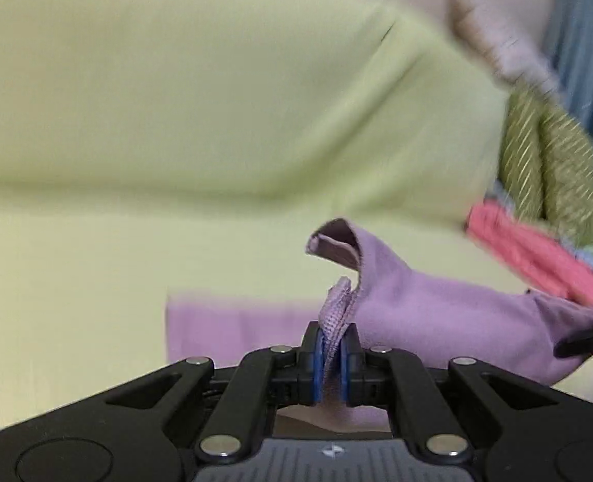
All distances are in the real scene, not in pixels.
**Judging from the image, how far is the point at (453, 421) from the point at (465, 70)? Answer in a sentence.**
Measured in 3D, the distance from the point at (453, 421) to the point at (465, 70) is 869 millimeters.

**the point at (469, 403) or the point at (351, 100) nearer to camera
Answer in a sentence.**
Comparing how far the point at (469, 403) and the point at (351, 100) are from the camera, the nearer is the point at (469, 403).

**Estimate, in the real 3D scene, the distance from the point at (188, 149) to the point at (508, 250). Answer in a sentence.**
In the real scene, the point at (188, 149) and the point at (508, 250) are separated by 728 millimeters, point to point.

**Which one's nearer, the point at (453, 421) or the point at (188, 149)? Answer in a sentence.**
Between the point at (453, 421) and the point at (188, 149), the lens is nearest to the point at (453, 421).

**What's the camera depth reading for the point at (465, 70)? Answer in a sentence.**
Relative to the camera, the point at (465, 70) sits at a depth of 743 millimeters.

